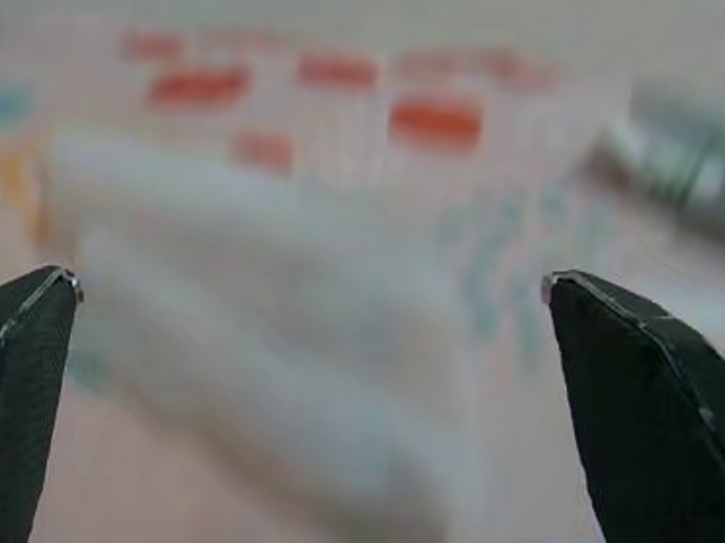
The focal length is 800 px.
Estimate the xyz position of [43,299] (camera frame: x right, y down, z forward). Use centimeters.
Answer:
(-3.9, 0.4, 9.6)

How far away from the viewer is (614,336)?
97mm

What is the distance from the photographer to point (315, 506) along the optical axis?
175mm

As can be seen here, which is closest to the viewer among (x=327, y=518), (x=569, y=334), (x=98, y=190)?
(x=569, y=334)

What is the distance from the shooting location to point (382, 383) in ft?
0.618

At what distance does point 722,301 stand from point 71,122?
19.4 cm

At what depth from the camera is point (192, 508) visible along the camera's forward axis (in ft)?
0.572

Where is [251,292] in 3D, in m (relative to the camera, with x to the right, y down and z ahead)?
(-0.028, 0.005, 0.201)

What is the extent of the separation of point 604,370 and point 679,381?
0.051 ft

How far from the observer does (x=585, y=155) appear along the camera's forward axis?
24.9 cm

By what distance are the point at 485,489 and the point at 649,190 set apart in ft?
0.346

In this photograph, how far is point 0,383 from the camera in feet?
0.256

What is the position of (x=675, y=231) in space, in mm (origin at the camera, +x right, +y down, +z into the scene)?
(85, -12, 229)

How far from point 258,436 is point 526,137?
0.131 metres

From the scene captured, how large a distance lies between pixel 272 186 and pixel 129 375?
0.069 meters

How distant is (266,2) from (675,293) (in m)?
0.611

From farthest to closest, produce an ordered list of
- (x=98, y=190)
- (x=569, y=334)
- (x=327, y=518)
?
(x=98, y=190) > (x=327, y=518) > (x=569, y=334)

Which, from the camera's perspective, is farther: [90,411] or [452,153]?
[452,153]

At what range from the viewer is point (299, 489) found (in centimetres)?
17.6

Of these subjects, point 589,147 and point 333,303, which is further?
point 589,147

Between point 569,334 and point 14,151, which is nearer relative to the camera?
point 569,334

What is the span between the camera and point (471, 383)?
0.190m

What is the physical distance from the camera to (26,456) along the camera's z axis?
0.283 feet
